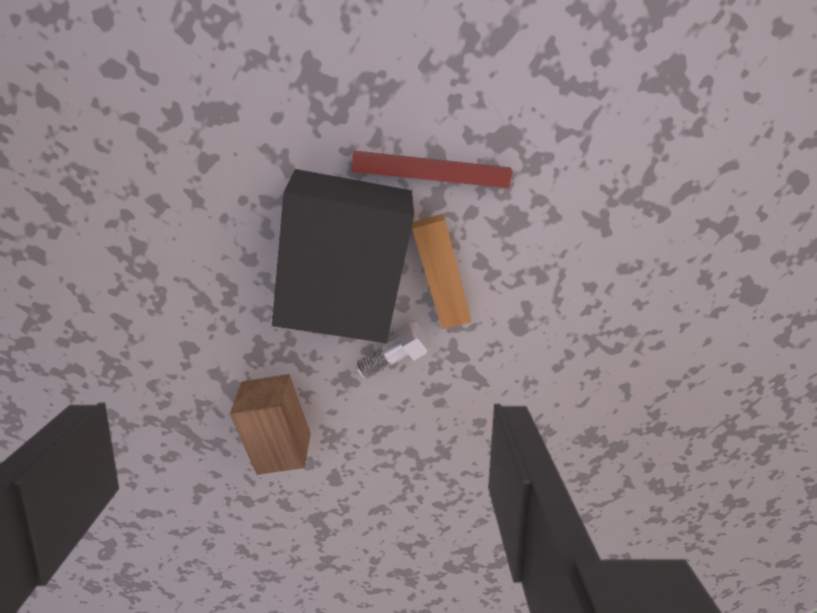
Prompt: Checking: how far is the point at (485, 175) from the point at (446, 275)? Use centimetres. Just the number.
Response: 5.3

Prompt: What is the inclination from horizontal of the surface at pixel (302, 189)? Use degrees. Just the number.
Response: 90

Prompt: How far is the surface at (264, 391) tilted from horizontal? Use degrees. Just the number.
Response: 90

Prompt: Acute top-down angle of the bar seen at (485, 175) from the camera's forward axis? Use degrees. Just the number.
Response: 81

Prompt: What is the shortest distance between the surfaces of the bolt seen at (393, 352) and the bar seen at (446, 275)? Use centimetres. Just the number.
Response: 1.1

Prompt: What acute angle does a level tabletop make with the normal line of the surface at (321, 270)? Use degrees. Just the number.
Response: 90

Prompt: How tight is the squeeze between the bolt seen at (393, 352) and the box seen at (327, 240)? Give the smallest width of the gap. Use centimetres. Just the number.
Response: 0.9

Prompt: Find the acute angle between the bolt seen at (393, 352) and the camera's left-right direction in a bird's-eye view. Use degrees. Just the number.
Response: 34

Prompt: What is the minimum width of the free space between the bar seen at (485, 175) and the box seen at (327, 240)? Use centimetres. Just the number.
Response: 0.5

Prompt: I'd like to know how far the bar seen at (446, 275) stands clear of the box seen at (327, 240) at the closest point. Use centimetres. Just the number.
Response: 0.3

